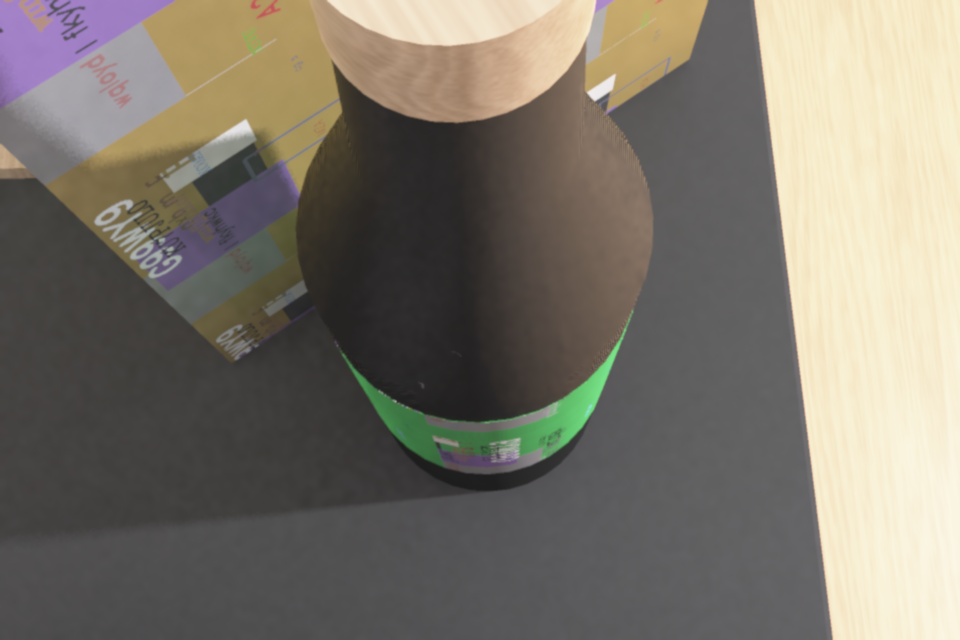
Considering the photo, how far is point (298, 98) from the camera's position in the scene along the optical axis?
0.754 ft

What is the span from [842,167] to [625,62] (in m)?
0.728

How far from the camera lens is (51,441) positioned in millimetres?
334

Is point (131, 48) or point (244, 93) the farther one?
point (244, 93)

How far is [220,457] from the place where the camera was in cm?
33.2

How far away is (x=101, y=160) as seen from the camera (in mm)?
206

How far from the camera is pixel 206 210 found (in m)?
0.247

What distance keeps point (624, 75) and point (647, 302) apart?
0.209ft

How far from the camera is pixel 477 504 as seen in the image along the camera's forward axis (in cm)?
32.7

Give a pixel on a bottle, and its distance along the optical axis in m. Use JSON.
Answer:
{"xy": [473, 229], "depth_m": 0.156}

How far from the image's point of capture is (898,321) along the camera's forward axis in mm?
969

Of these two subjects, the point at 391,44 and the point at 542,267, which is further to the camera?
the point at 542,267

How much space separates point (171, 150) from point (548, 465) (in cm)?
13.7

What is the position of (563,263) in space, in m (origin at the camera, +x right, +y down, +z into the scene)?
(0.012, -0.008, 0.172)

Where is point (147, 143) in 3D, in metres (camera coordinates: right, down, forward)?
(-0.058, -0.031, 0.210)

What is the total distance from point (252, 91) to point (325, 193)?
0.048 m

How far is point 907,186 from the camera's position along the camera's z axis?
99.7cm

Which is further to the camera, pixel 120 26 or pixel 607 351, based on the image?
pixel 607 351
